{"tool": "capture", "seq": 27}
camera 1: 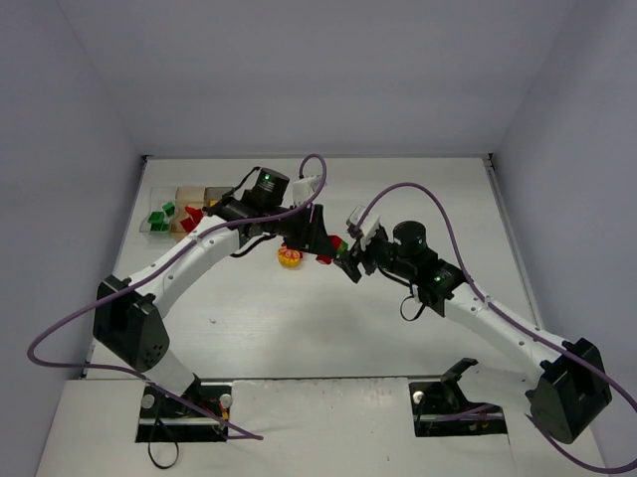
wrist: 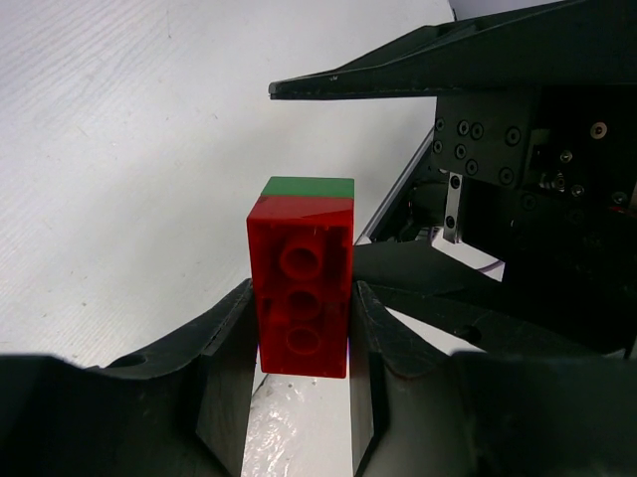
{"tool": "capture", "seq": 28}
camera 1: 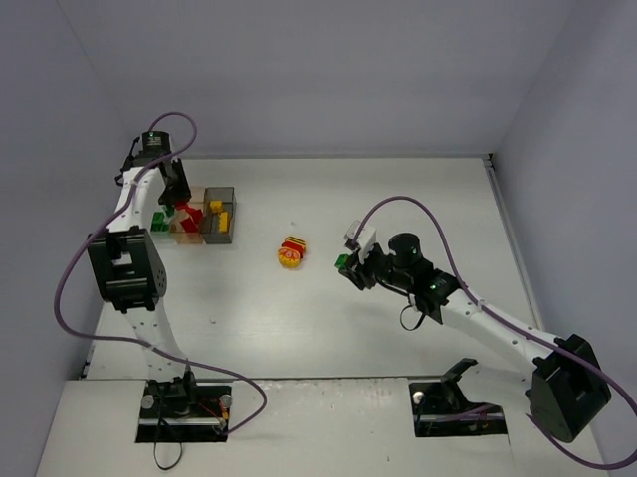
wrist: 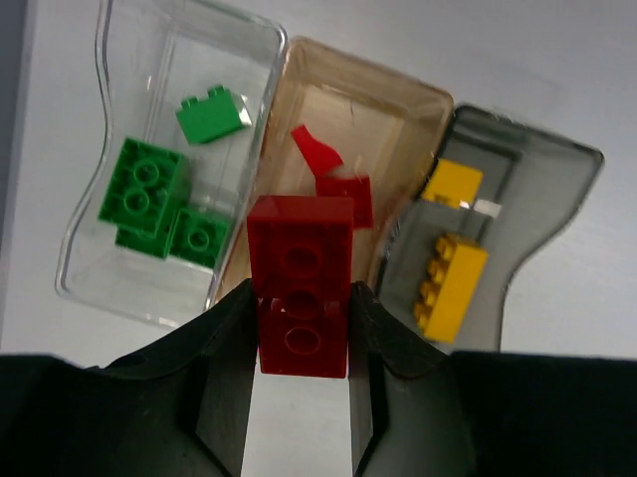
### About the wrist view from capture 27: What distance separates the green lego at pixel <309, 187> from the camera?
13.6 cm.

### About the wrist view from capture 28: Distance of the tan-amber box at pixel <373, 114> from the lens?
Approximately 23.9 cm.

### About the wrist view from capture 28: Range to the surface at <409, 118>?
The camera is 23.7 cm from the surface at <409, 118>.

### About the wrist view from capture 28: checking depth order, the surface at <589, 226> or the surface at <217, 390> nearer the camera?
Pretty sure it's the surface at <217, 390>.

